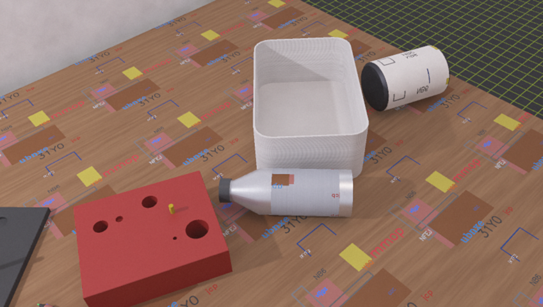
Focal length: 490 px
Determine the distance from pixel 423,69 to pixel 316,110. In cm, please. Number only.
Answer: 16
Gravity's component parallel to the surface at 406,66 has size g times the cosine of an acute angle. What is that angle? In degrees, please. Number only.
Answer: 69
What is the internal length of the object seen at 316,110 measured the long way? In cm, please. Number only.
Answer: 21
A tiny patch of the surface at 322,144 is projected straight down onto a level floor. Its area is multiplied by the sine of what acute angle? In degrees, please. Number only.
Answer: 0
